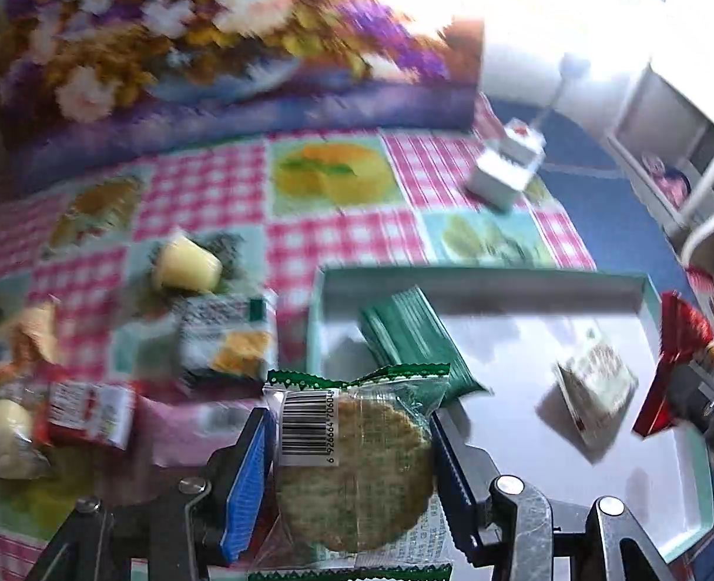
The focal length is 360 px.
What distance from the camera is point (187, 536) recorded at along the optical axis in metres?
0.052

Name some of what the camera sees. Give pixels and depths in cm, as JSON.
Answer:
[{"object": "mint-rimmed white tray", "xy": [472, 274], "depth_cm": 23.7}, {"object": "round cracker", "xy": [357, 474], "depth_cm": 9.4}, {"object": "green-and-white packet", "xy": [230, 344], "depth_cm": 19.3}, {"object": "white box", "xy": [506, 168], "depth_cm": 30.1}, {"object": "checked cloth", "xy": [225, 192], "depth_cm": 30.2}, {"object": "yellow jelly cup", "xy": [187, 268], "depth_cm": 22.1}]

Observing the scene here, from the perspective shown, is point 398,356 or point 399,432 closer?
point 399,432

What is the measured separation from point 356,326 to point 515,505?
0.173 meters

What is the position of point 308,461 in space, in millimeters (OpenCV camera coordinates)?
(-14, 50, 96)

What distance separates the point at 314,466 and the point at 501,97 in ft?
1.843

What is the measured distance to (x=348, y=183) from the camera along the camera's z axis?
1.030ft

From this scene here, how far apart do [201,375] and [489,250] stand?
0.233 metres

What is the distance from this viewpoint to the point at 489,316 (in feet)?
0.793

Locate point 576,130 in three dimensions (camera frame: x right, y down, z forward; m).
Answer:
(0.344, -0.259, 0.450)

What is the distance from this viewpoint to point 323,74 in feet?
1.051

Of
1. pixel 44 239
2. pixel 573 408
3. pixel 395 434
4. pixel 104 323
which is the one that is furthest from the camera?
pixel 44 239

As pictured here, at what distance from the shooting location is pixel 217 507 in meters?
0.063

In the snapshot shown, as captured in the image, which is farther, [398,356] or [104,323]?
[104,323]

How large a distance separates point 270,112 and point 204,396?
0.289 m

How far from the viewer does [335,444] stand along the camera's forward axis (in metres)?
0.099

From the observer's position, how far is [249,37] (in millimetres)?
280

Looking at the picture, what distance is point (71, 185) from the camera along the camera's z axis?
0.315m
